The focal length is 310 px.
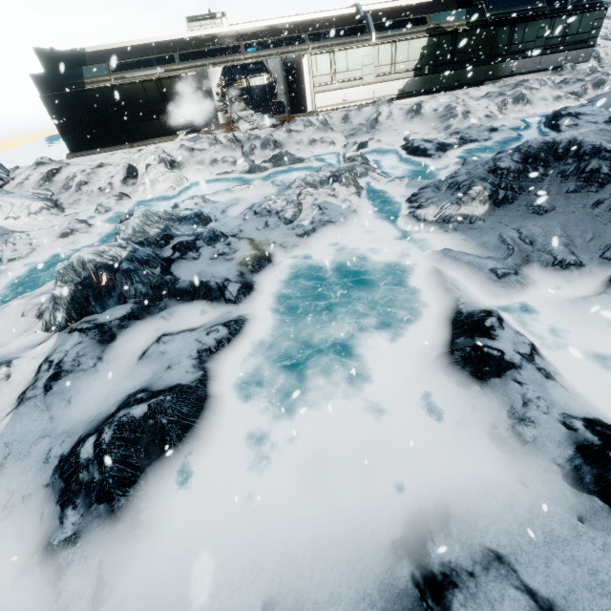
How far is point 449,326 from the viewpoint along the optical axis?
15.9ft

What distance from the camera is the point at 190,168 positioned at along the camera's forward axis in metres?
14.2

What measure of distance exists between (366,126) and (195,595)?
59.2ft

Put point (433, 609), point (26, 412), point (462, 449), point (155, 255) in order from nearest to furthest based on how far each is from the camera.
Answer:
point (433, 609), point (462, 449), point (26, 412), point (155, 255)

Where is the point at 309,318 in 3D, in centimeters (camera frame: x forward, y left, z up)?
(586, -8, -25)

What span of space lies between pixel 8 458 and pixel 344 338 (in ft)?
16.2

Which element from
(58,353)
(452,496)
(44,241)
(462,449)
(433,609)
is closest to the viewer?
(433,609)

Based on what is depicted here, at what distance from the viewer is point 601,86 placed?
53.2 ft

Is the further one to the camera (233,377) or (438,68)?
(438,68)

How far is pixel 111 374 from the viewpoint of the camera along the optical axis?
4945 mm

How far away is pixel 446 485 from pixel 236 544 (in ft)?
7.43

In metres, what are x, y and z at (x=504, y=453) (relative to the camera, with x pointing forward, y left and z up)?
(3.37, -2.20, -1.64)

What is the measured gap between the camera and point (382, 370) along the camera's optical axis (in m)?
4.62

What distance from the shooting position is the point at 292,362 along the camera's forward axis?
5.06m

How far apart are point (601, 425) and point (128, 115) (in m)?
22.2

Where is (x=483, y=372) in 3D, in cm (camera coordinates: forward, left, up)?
(400, -233, -88)

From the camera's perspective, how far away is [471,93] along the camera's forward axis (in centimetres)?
1798

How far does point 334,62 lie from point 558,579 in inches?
852

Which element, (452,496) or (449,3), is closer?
(452,496)

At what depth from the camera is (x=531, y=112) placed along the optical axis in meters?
15.6

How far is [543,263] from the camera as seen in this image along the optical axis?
5.72 meters

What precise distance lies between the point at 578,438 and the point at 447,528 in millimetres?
1735

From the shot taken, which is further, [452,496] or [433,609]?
[452,496]
